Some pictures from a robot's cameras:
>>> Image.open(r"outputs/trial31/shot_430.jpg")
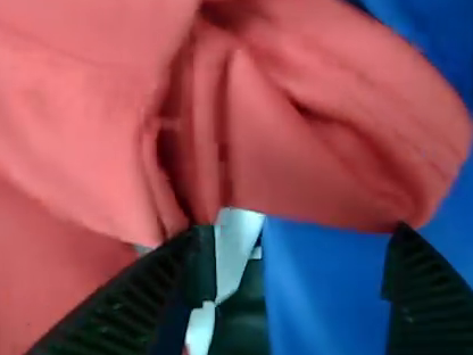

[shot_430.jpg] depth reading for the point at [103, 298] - 0.101m
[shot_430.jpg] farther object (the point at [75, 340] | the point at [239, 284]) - the point at [239, 284]
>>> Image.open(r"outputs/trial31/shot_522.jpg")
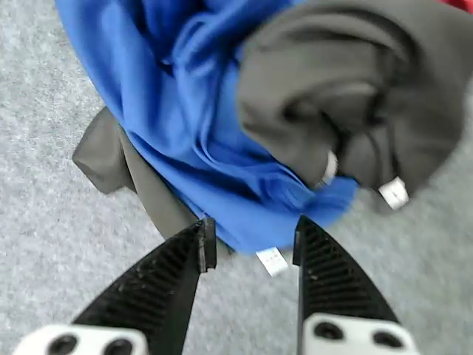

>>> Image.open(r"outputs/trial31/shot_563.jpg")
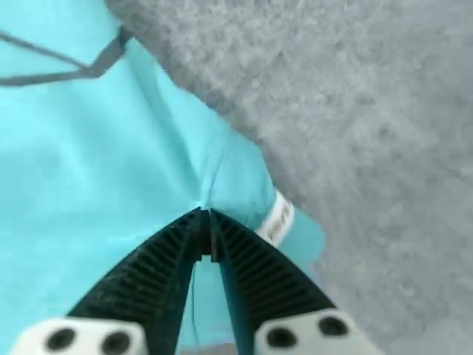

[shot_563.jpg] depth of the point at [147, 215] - 0.137m
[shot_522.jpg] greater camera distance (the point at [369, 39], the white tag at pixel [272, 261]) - the white tag at pixel [272, 261]
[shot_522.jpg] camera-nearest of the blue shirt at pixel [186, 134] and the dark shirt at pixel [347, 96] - the dark shirt
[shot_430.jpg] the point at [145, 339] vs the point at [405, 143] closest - the point at [145, 339]
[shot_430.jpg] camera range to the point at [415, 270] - 0.106m
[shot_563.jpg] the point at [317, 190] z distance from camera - 0.144m
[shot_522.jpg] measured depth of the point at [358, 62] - 0.164m
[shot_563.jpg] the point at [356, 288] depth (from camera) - 0.167m
